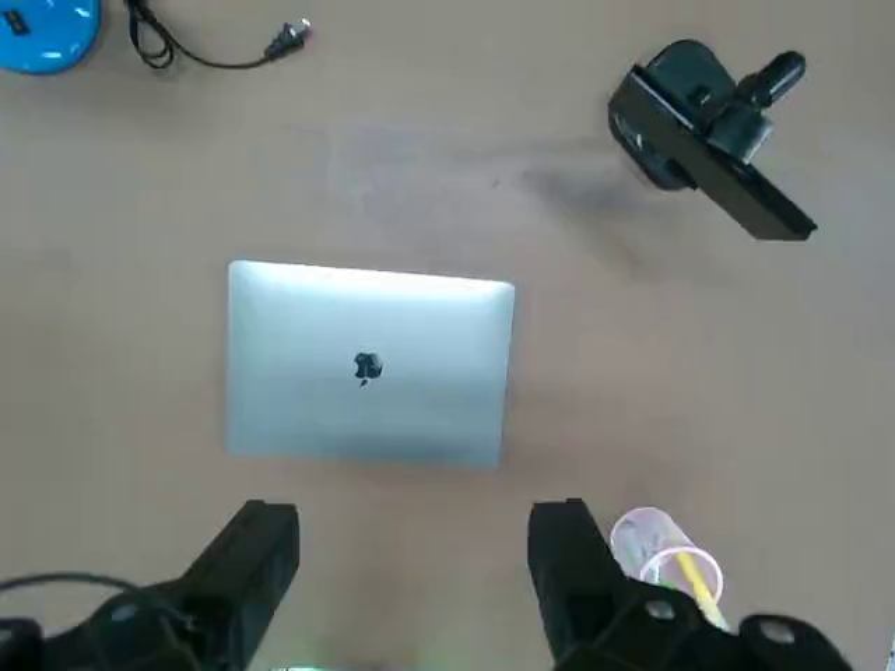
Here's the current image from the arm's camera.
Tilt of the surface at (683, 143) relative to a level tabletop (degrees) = 83
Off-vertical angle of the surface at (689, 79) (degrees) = 86
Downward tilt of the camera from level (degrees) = 82
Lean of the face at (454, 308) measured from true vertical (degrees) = 89
